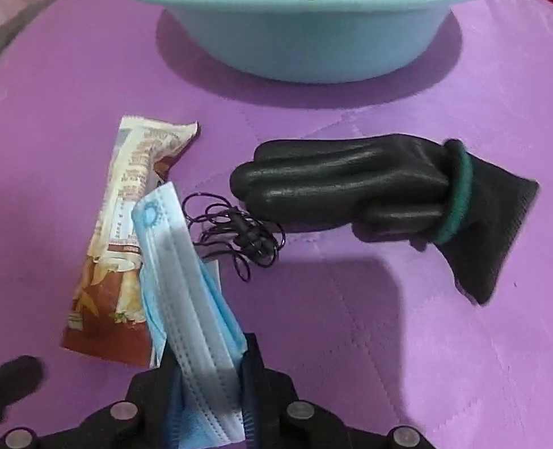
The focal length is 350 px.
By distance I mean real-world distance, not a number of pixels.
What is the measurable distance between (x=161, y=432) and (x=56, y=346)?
5.52 inches

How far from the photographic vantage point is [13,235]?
0.641ft

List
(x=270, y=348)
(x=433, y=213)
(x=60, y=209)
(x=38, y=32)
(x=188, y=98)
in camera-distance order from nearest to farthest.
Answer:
(x=433, y=213)
(x=270, y=348)
(x=60, y=209)
(x=188, y=98)
(x=38, y=32)

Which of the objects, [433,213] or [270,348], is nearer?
[433,213]

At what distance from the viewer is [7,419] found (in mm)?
142

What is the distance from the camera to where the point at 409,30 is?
168 millimetres

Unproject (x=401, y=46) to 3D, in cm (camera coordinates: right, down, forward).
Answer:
(8.0, -10.8, 18.3)

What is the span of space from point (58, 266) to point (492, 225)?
0.763 ft

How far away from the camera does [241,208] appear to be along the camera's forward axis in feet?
0.61

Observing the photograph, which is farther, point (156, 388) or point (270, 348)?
point (270, 348)

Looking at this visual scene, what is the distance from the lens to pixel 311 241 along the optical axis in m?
0.17

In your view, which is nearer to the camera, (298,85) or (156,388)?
(156,388)

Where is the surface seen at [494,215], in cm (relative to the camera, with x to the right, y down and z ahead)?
(9.2, -0.6, 12.6)

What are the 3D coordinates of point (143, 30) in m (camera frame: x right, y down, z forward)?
(-0.115, -0.186, 0.274)

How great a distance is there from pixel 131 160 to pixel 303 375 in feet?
0.46

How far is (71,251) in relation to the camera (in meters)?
0.19

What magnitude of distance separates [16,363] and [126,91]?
0.21 m

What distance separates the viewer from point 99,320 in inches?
5.57

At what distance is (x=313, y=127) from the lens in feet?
0.68

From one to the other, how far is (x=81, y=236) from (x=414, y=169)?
18.7 centimetres

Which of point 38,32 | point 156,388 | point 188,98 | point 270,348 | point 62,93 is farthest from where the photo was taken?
point 38,32

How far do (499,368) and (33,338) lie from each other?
259 mm

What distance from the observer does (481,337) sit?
14.3cm
